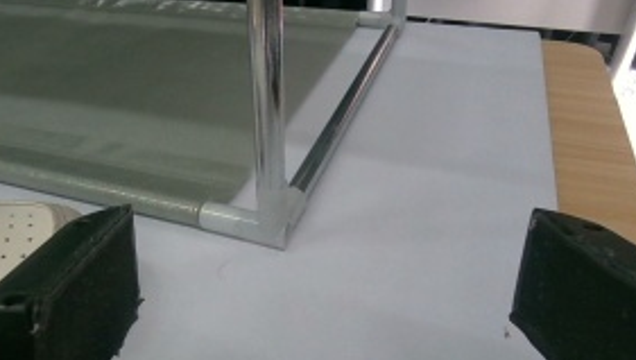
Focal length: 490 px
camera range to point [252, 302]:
16 cm
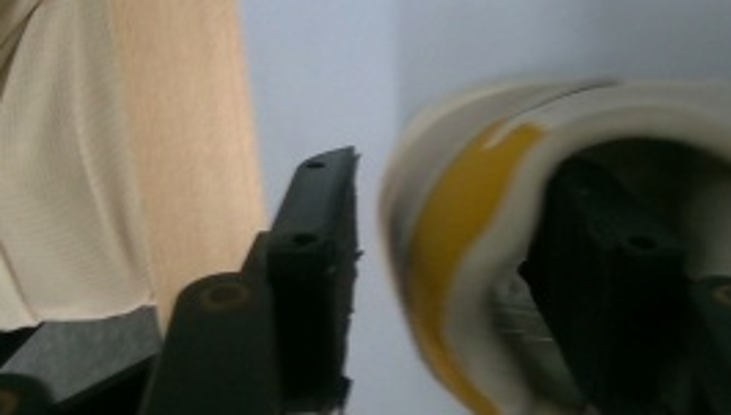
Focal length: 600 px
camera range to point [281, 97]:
14 cm
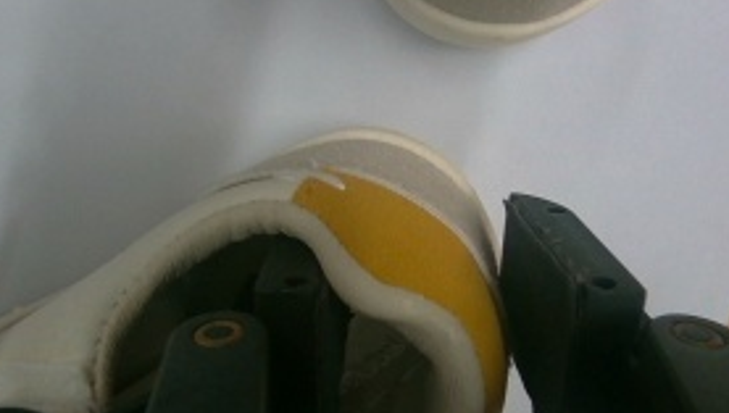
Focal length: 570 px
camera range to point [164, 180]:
13 cm
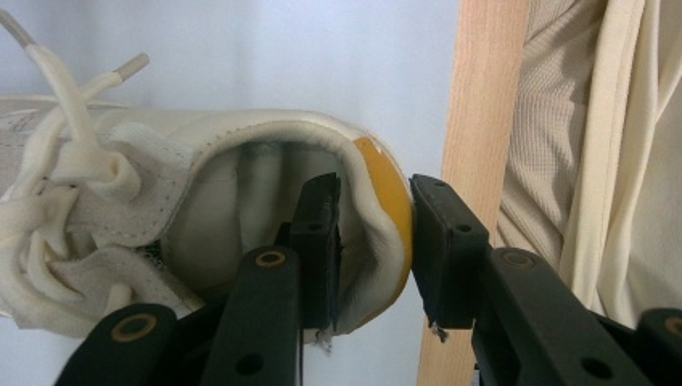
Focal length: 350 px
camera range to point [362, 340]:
16 cm
